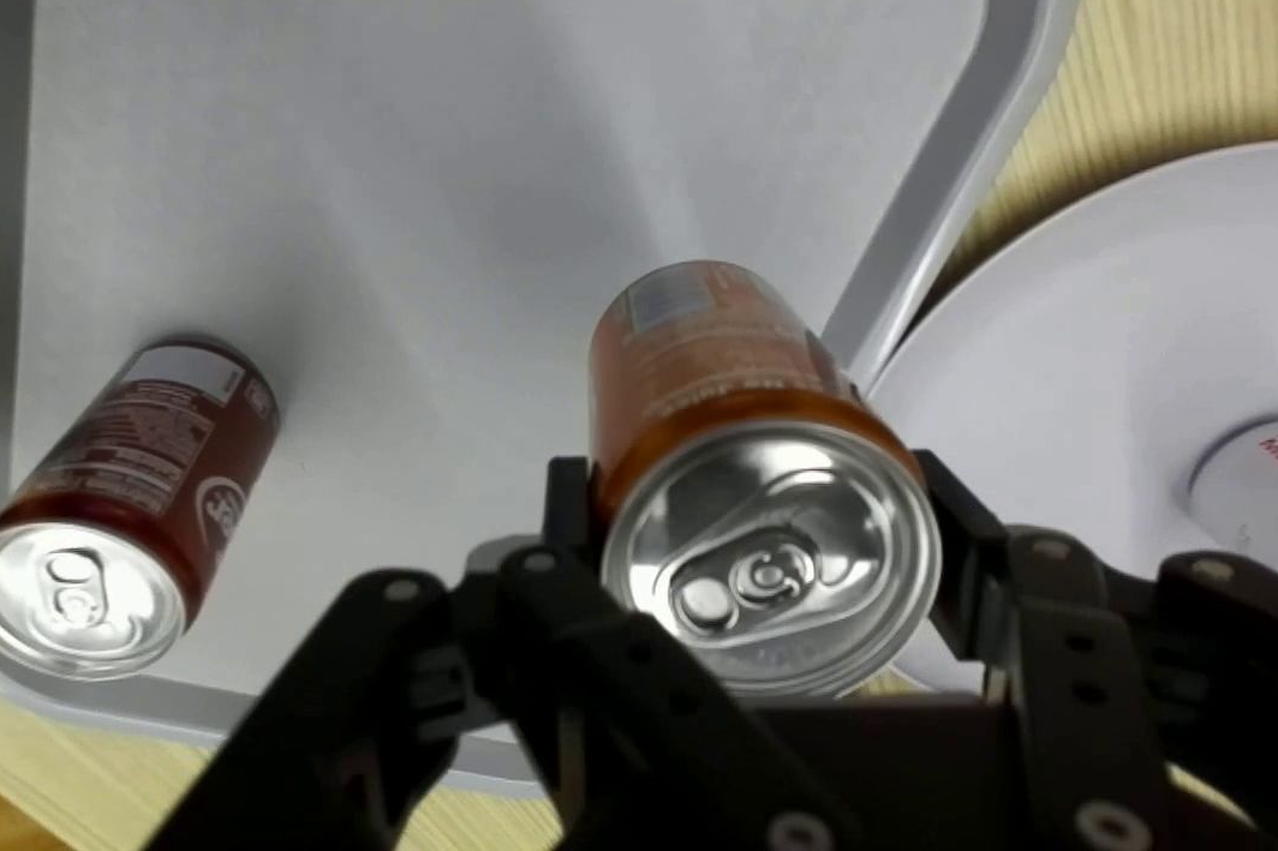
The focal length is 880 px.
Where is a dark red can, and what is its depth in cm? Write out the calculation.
Pixel: (145, 449)
Endpoints: (20, 663), (255, 367)
Apparent size = √((255 − 20)² + (663 − 367)²) = 378 px
True size ≈ 11.3 cm
Depth = focal length × true size / apparent size = 880 × 11.3 / 378 = 26.3 cm
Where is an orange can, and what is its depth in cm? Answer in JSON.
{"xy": [711, 347], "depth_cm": 16.1}
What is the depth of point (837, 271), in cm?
30.5
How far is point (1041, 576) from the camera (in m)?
0.12
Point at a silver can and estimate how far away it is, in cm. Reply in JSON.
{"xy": [1274, 485], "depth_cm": 32.3}
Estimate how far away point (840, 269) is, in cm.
30.4
